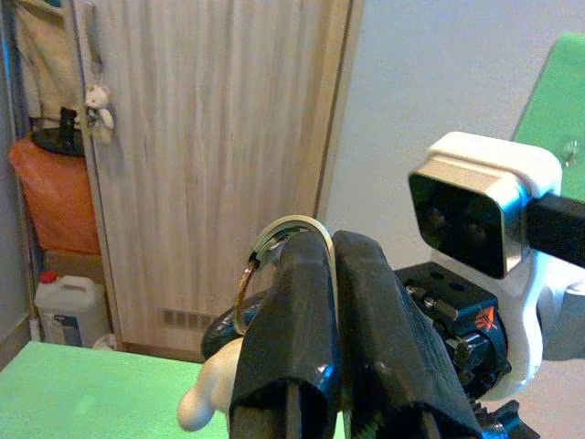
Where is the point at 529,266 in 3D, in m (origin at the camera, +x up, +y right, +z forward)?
(-0.017, 0.087, 0.137)

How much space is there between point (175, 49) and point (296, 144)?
0.980 ft

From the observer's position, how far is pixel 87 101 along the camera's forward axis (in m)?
0.724

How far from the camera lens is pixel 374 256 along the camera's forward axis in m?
0.080

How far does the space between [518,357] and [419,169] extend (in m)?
0.084

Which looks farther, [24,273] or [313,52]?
[24,273]

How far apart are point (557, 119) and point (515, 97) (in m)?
0.075

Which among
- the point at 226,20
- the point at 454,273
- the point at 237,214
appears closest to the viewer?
the point at 454,273

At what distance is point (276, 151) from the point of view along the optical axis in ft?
2.630

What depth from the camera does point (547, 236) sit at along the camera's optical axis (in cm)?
12.1

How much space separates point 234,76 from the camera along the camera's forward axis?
0.731m

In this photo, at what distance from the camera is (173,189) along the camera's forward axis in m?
0.837

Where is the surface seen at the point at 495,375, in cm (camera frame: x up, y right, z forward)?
(-5.9, 7.7, 14.3)

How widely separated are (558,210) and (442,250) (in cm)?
4.3

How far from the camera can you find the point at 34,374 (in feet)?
1.579

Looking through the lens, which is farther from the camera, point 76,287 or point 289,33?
point 76,287

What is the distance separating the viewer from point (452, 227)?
13.8 centimetres
